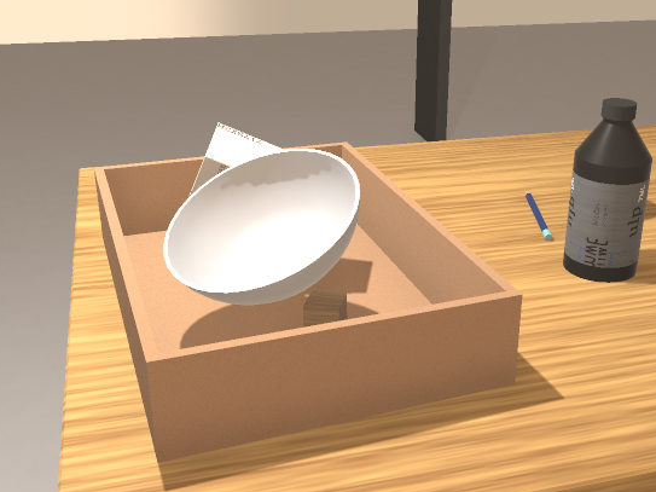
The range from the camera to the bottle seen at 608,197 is 29.8 inches.
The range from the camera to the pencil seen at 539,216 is 36.1 inches.
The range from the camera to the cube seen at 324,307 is 27.1 inches.
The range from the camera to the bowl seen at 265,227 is 28.8 inches.
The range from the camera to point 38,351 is 77.8 inches.
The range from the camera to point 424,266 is 29.8 inches.
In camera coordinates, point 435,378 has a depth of 24.2 inches.
